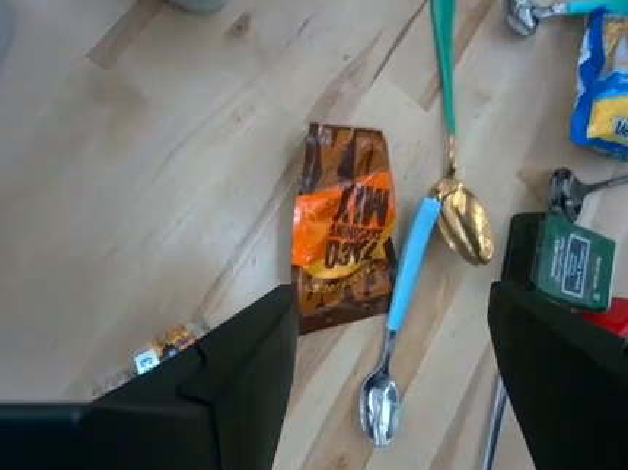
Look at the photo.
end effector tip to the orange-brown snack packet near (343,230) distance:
6.4 in
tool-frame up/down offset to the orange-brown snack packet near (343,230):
1.7 in down
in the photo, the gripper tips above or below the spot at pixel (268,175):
below
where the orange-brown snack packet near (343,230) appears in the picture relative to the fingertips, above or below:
above
